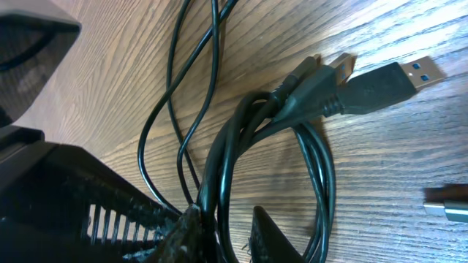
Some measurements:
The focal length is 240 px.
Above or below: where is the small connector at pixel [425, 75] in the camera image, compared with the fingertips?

above

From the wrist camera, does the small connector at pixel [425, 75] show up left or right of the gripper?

right

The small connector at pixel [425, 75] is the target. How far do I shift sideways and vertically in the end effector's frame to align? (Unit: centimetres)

right by 8.3, up by 5.1

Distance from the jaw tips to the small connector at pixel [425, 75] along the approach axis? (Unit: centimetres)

3.0

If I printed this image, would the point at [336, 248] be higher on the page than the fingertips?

no

